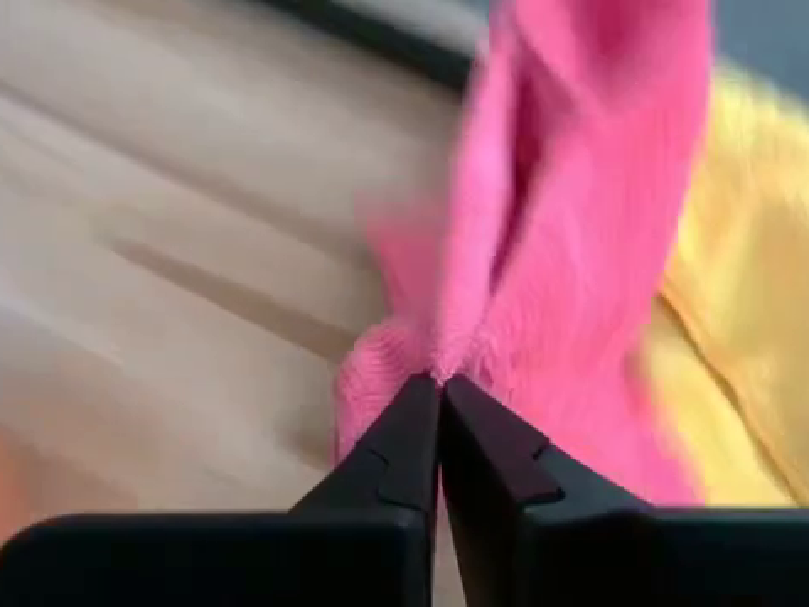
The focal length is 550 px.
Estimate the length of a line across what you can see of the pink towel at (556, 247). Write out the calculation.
True span ≈ 12.7 cm
Opposite edges: (371, 241), (667, 251)
Apparent span = √((667 - 371)² + (251 - 241)²) = 296 px
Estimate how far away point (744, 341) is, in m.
0.224
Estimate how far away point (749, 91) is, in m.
0.225
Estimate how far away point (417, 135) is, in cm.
27.0
